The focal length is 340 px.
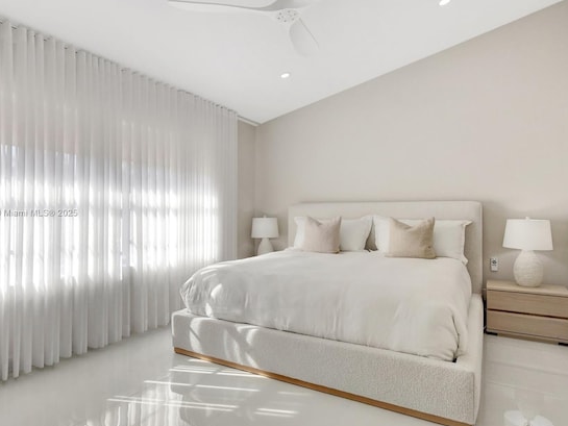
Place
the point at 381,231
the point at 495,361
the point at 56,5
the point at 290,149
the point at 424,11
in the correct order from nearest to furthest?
the point at 56,5 < the point at 495,361 < the point at 424,11 < the point at 381,231 < the point at 290,149

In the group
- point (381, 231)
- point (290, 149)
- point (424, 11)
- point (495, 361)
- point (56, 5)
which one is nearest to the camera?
point (56, 5)

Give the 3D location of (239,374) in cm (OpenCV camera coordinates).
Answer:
(-32, 113, 239)

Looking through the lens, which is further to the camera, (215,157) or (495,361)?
(215,157)

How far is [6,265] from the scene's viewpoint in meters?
2.24

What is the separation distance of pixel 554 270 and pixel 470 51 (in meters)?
2.43

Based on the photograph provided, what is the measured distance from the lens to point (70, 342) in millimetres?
2594

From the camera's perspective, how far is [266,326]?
238 cm

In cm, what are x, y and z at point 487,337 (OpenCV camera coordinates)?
(184, 114, 314)

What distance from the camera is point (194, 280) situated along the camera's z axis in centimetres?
276

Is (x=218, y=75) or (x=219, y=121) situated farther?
(x=219, y=121)

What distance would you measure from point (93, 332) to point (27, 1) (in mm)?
2423

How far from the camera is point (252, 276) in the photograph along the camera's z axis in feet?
8.26

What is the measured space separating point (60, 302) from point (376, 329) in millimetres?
2296

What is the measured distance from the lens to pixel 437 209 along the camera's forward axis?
373cm

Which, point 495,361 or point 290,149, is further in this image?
point 290,149

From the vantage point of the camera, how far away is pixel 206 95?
3.89 m

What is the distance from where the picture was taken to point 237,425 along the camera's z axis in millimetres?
1804

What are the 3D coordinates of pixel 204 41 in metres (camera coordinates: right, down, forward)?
(-0.67, -1.45, 2.88)

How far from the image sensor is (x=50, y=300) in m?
2.48

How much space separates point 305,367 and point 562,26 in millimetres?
3987

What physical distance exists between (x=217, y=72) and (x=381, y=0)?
163cm

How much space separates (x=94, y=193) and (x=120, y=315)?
3.60 feet
